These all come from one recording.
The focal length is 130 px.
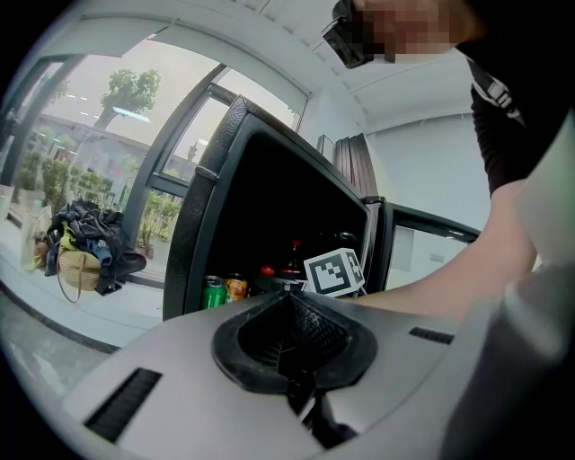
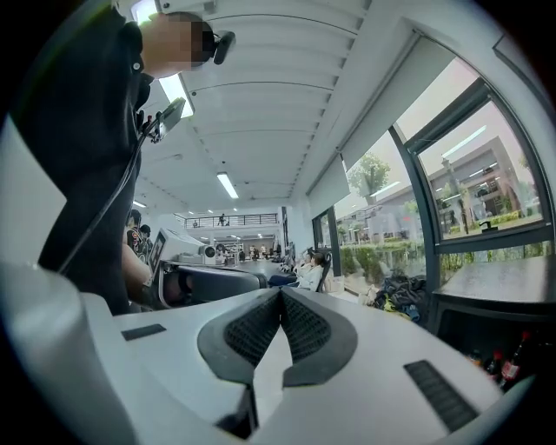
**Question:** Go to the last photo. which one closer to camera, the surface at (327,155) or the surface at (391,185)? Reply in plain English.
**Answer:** The nearer to the camera, of the surface at (327,155) and the surface at (391,185), is the surface at (391,185).

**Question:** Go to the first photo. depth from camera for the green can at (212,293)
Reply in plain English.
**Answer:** The image puts the green can at (212,293) at a depth of 215 mm.

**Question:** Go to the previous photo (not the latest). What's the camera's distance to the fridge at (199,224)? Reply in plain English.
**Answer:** Relative to the camera, the fridge at (199,224) sits at a depth of 107 mm.

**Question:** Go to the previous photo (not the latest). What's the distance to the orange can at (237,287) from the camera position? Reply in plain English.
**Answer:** The orange can at (237,287) appears at a camera distance of 283 mm.

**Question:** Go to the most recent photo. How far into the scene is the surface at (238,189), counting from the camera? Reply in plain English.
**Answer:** The image puts the surface at (238,189) at a depth of 3346 mm.

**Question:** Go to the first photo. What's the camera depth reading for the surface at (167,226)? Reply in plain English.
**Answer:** The image puts the surface at (167,226) at a depth of 693 mm.

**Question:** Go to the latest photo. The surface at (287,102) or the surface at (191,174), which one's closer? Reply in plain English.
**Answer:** For the surface at (191,174) versus the surface at (287,102), closer to the camera is the surface at (287,102).

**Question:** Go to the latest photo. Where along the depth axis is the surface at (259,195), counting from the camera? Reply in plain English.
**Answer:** From the lens, the surface at (259,195) is about 3752 mm away.

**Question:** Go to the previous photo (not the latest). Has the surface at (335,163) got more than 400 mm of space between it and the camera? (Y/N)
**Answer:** Y

